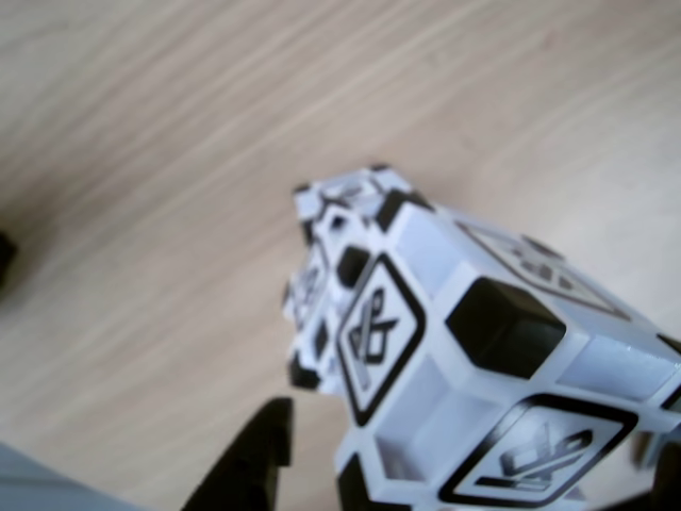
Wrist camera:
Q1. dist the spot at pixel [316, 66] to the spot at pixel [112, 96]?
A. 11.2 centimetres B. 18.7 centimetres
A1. A

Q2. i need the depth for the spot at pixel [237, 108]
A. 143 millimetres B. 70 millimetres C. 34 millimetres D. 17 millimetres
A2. A

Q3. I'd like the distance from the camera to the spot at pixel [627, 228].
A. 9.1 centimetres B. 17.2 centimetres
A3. B

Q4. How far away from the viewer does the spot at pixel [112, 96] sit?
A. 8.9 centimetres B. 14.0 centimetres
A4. B

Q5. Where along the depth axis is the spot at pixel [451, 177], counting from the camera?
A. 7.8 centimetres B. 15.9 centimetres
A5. B

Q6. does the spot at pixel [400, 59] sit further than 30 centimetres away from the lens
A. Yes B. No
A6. B

